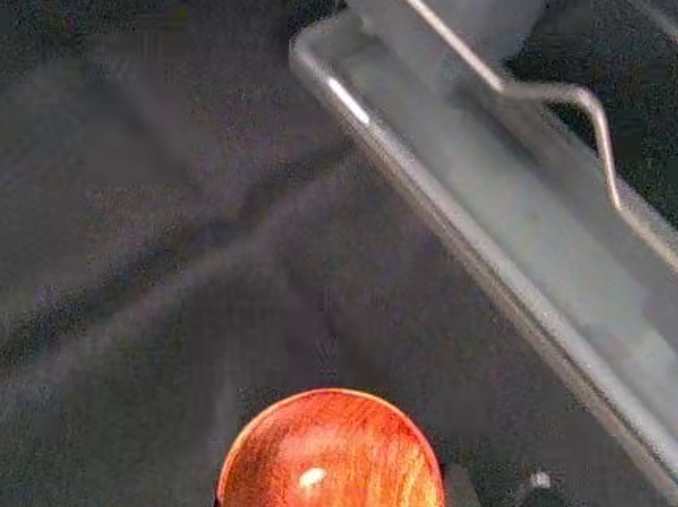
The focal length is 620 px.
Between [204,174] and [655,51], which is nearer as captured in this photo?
[204,174]

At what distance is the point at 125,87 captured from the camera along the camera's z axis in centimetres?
27.2

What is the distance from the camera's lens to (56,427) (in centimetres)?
21.9

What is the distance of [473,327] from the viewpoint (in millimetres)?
245

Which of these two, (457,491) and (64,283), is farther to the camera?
(64,283)

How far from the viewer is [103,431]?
22.0 centimetres

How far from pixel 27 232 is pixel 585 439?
0.231 metres

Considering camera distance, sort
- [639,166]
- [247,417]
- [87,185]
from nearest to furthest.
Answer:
[247,417], [87,185], [639,166]

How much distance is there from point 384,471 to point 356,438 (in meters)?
0.011

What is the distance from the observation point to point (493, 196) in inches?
9.98

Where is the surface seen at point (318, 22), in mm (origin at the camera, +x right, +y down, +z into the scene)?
(-9, -102, 276)

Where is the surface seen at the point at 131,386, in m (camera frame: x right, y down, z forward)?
(-0.078, 0.050, 0.228)

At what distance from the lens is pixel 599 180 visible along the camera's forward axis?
10.04 inches

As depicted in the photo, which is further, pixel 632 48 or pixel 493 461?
pixel 632 48

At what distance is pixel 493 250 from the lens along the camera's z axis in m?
0.243

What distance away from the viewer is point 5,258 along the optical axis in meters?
0.242

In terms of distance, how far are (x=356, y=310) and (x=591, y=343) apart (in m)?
0.087

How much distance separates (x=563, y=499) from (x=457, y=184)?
0.123 metres

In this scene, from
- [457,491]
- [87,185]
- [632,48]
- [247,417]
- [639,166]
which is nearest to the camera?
[457,491]

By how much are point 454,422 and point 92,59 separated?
0.724 feet

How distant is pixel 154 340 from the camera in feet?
0.770

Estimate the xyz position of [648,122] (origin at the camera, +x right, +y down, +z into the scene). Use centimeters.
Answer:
(13.9, -5.9, 29.2)

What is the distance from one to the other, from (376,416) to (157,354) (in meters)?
0.108
